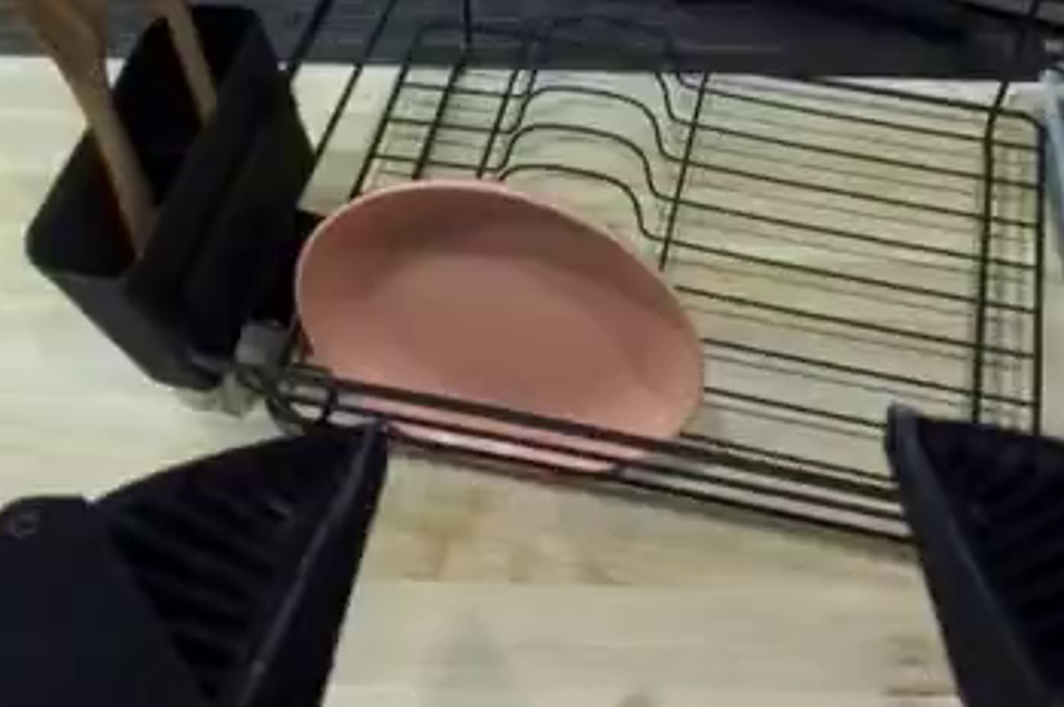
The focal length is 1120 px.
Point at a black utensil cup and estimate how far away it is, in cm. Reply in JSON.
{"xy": [169, 300], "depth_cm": 46.3}
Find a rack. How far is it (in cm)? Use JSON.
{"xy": [833, 199], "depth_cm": 62.2}
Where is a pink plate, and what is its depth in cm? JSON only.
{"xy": [474, 300], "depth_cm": 47.6}
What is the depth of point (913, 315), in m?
0.582
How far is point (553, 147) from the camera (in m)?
0.631
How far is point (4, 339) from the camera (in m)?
0.572
